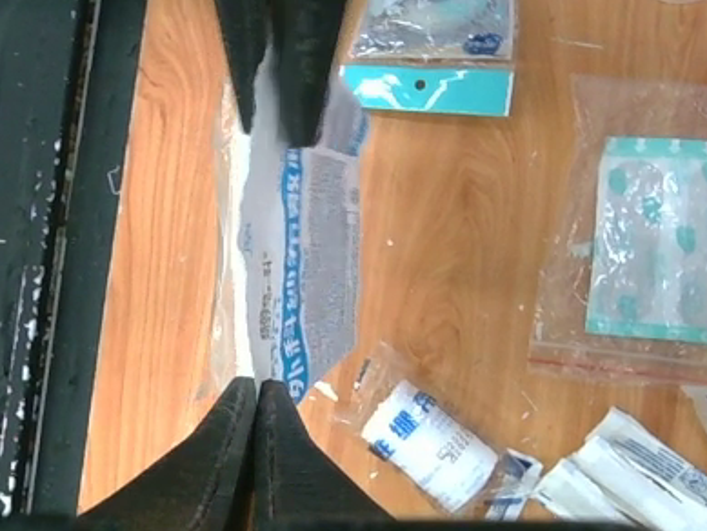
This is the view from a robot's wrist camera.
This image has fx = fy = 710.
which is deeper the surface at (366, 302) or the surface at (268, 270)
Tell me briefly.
Farther: the surface at (366, 302)
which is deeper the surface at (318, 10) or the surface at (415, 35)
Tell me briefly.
Farther: the surface at (415, 35)
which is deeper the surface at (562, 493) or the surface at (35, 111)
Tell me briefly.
Farther: the surface at (35, 111)
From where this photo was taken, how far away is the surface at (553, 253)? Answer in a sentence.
I'd say 32.9 cm.
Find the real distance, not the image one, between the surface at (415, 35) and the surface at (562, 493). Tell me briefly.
21.4 cm
